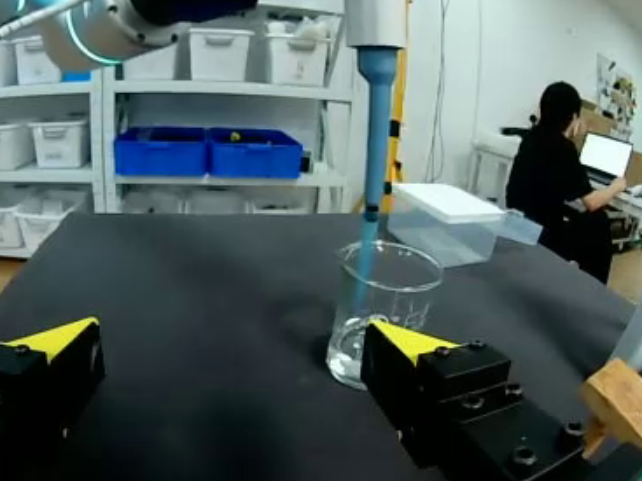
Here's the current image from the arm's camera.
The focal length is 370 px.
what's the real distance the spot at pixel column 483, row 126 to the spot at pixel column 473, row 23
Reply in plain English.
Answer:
~78 cm
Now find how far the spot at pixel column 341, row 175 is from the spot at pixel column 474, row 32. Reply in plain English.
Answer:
Around 166 cm, point to point.
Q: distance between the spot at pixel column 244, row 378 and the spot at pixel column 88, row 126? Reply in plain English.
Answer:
169 cm
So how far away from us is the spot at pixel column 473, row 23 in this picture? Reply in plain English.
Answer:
The depth is 225 cm.
